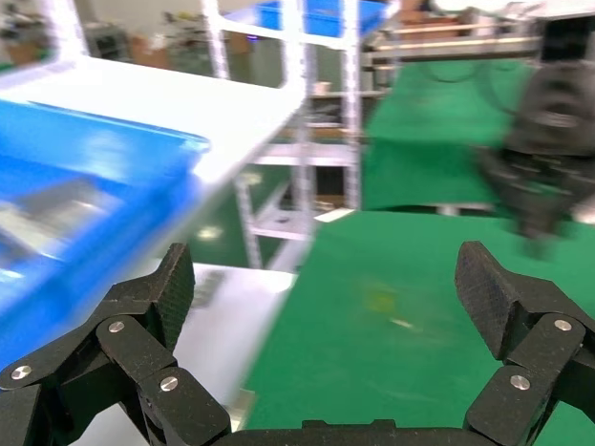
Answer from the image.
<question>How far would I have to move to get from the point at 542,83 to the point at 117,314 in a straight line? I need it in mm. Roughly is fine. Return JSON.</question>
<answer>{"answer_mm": 345}</answer>
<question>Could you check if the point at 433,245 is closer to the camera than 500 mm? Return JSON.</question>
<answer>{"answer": false}</answer>
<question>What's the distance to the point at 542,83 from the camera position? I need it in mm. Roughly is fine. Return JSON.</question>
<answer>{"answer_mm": 322}</answer>
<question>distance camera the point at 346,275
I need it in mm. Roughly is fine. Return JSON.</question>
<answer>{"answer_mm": 663}</answer>
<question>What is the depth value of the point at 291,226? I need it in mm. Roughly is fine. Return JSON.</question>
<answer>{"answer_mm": 1438}</answer>
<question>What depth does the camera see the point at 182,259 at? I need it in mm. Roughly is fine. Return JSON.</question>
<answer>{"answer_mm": 143}</answer>
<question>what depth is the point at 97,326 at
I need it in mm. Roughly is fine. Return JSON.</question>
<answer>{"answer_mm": 107}</answer>
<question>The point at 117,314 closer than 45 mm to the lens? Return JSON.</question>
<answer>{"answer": false}</answer>
